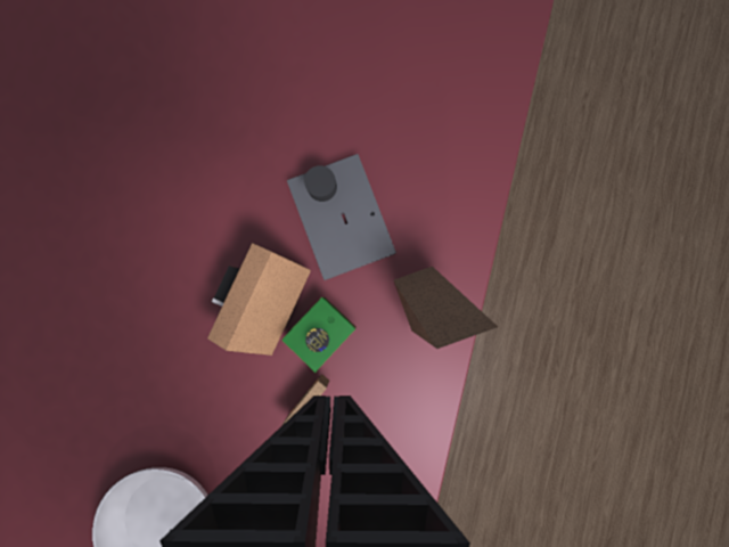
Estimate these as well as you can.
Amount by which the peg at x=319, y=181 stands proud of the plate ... 26 millimeters
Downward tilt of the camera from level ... 87°
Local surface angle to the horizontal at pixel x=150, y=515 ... 0°
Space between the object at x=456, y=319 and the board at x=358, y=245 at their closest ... 30 millimeters
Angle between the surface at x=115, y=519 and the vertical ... 42°
